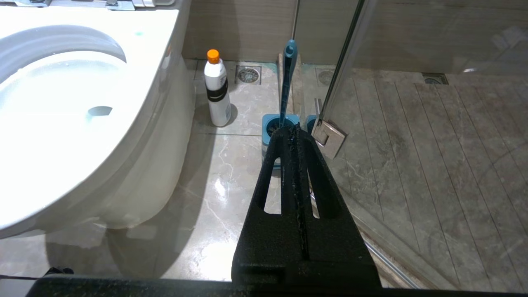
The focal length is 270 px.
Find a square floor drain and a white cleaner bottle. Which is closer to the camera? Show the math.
Square floor drain: pixel (248, 72), depth ≈ 93.3 cm
White cleaner bottle: pixel (215, 72), depth ≈ 66.2 cm
Compare the depths: 66.2 < 93.3
Closer to the camera: white cleaner bottle
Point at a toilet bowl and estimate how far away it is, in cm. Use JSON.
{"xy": [97, 89], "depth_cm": 61.6}
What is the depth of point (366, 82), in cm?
37.8
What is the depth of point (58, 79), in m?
0.567
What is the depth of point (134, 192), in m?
0.538
